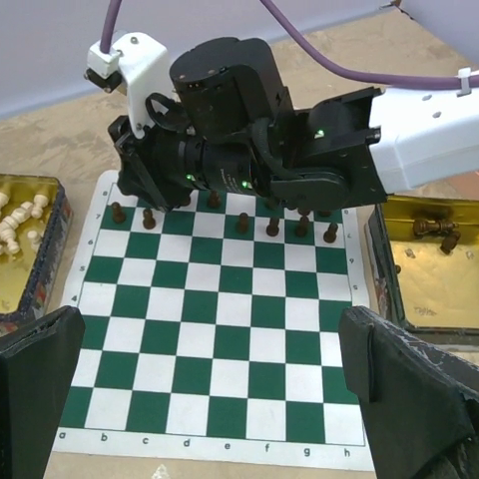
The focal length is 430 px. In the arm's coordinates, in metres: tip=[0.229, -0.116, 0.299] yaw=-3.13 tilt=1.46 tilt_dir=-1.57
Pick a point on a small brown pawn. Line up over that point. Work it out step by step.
Small brown pawn: pixel (149, 222)
Going straight down, the gripper lands at: (212, 460)
Offset right in the picture ≈ -0.084 m
Offset up in the picture ≈ 0.255 m
Picture right, in the arm's axes = (cos(yaw), sin(yaw)) = (cos(-3.13), sin(-3.13)) = (-1.000, -0.012)
Picture up, in the arm's axes = (-sin(yaw), cos(yaw)) = (0.012, -1.000)
Move = offset right · picture right + offset up · picture up = -0.084 · (-1.000, -0.012) + 0.255 · (0.012, -1.000) = (0.087, -0.254) m
Target = tip + move = (0.229, -0.116) + (0.087, -0.254) = (0.316, -0.370) m
Distance to move = √(0.087² + (-0.254)²) = 0.268 m
Lined up already (within 0.02 m)? 0.268 ≥ 0.02, so no
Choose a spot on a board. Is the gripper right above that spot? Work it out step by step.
Board: pixel (207, 383)
Going straight down, the gripper lands at: (212, 460)
Offset right in the picture ≈ -0.007 m
Offset up in the picture ≈ 0.068 m
Picture right, in the arm's axes = (cos(yaw), sin(yaw)) = (cos(-3.13), sin(-3.13)) = (-1.000, -0.012)
Picture up, in the arm's axes = (-sin(yaw), cos(yaw)) = (0.012, -1.000)
Move = offset right · picture right + offset up · picture up = -0.007 · (-1.000, -0.012) + 0.068 · (0.012, -1.000) = (0.008, -0.068) m
Target = tip + move = (0.229, -0.116) + (0.008, -0.068) = (0.237, -0.184) m
Distance to move = √(0.008² + (-0.068)²) = 0.068 m
Lined up (within 0.02 m)? 0.068 ≥ 0.02, so no
